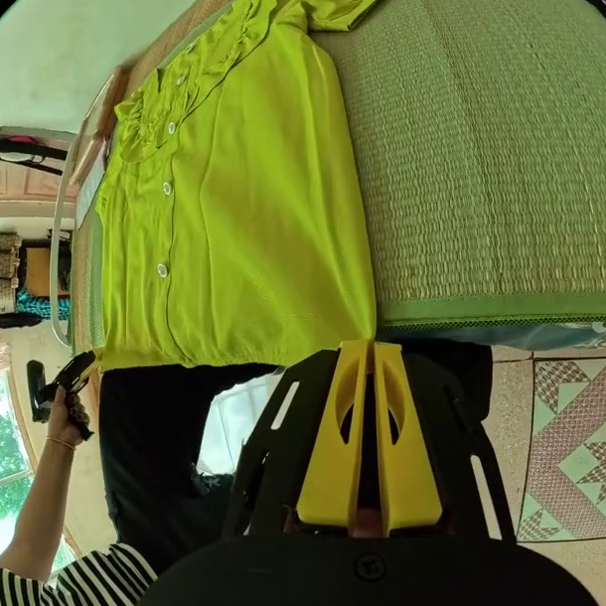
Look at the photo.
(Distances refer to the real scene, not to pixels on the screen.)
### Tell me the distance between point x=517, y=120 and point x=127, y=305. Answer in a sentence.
As the crow flies, point x=517, y=120 to point x=127, y=305 is 73.3 cm.

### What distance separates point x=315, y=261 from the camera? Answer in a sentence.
The depth of point x=315, y=261 is 28.5 cm.

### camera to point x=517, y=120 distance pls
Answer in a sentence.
From where the picture was taken, point x=517, y=120 is about 17.3 cm away.

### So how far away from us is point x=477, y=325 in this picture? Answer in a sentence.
Point x=477, y=325 appears at a camera distance of 19.2 cm.

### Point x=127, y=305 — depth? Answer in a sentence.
From the viewpoint of this photo, point x=127, y=305 is 59.4 cm away.

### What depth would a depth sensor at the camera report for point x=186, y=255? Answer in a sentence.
The distance from the camera to point x=186, y=255 is 43.5 cm.

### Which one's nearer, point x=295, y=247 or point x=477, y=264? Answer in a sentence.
In this photo, of point x=295, y=247 and point x=477, y=264, the one closer to the camera is point x=477, y=264.

